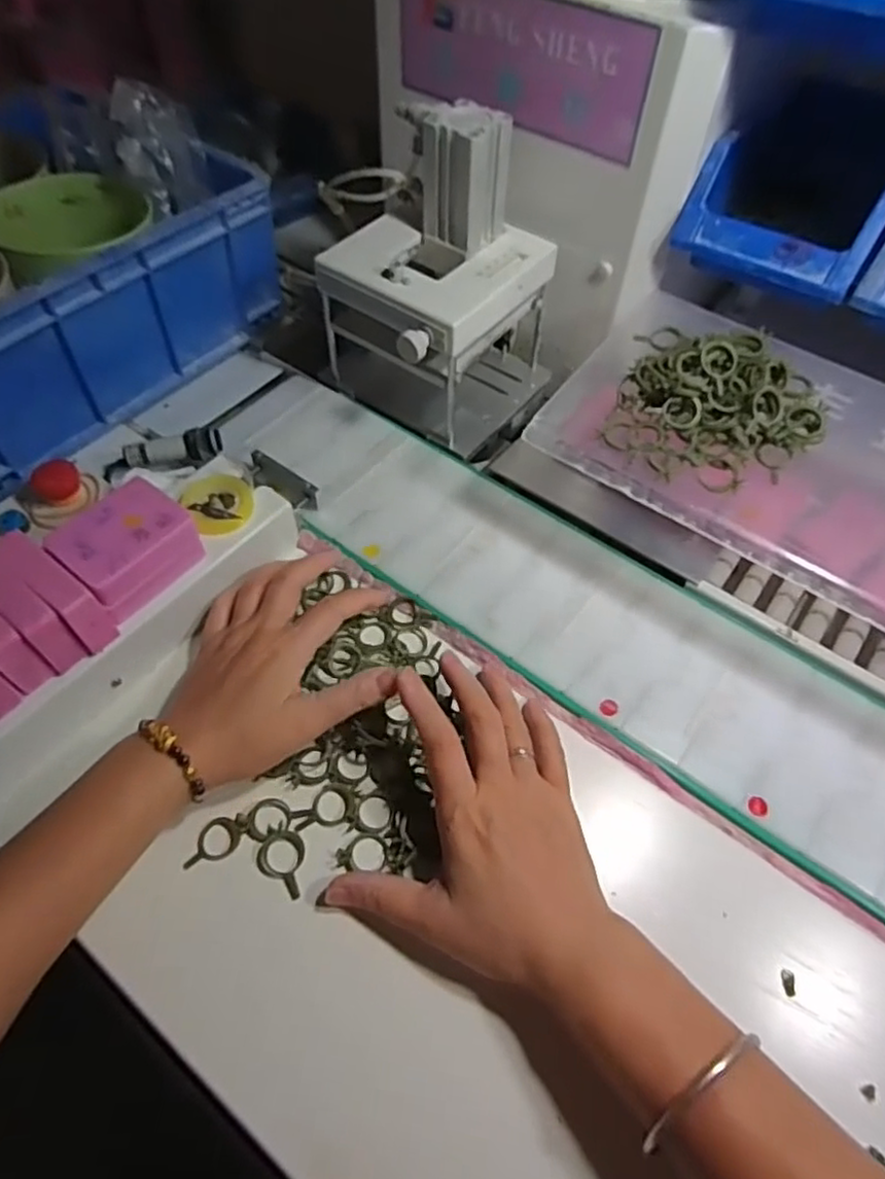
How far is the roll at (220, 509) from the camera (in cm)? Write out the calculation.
Edge pixels: (177, 500), (254, 500)
Real span: about 5.0 cm
Apparent span = 254 - 177 = 77 px
Focal length: about 680 px
Distance = focal length * real span / apparent span = 680 * 5.0 / 77 = 44.2 cm
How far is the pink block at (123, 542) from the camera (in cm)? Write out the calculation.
Edge pixels: (80, 582), (178, 504)
Real span: about 7.4 cm
Apparent span = sqrt((178 - 80)^2 + (582 - 504)^2) = 125 px
Distance = focal length * real span / apparent span = 680 * 7.4 / 125 = 40.3 cm
